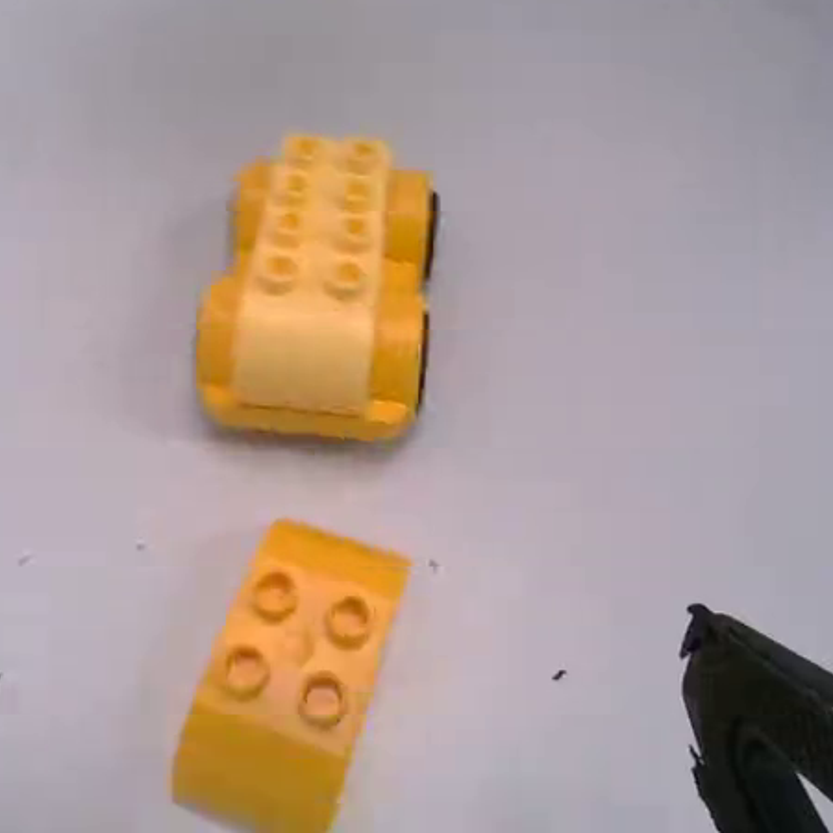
> Check the distance from my fingertips to the block. No need to be exact.
approx. 2 in
